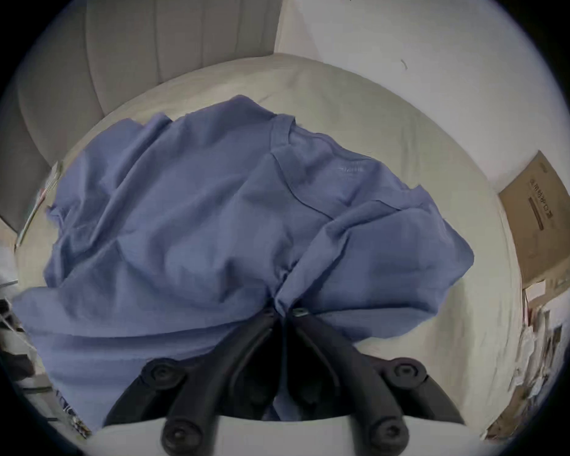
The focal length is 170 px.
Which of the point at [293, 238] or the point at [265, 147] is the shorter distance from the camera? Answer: The point at [293, 238]
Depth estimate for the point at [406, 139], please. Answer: About 24.4 centimetres
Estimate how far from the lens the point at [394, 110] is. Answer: About 32.4 centimetres
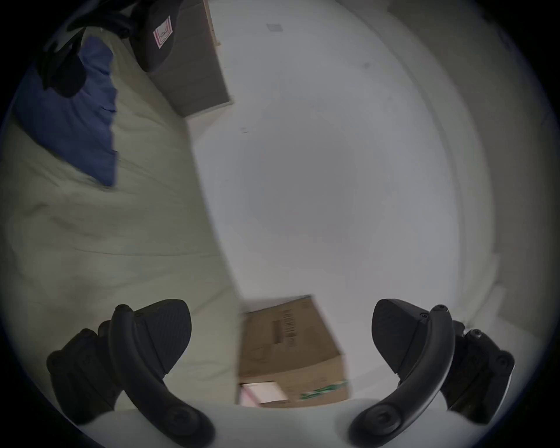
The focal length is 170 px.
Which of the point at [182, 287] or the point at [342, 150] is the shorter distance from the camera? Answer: The point at [182, 287]
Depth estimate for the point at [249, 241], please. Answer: About 107.6 centimetres
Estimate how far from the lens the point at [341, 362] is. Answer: About 52.3 centimetres
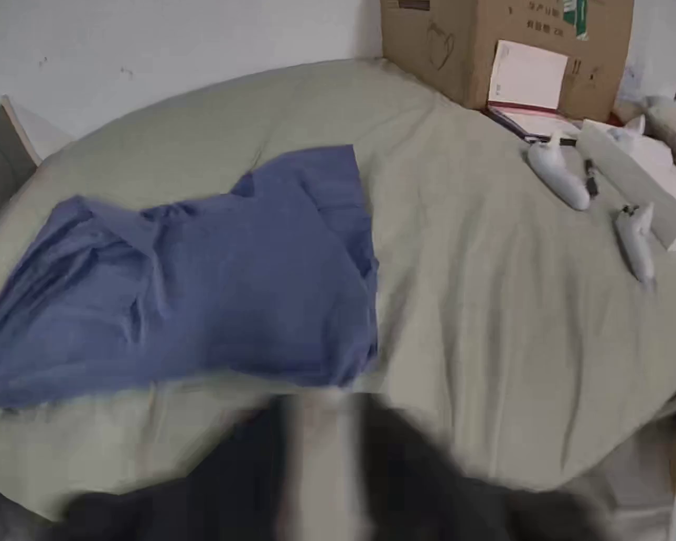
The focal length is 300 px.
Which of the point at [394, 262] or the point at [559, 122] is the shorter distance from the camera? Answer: The point at [394, 262]
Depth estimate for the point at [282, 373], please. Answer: About 19.3 centimetres
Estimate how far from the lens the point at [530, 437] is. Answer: About 16.0 centimetres
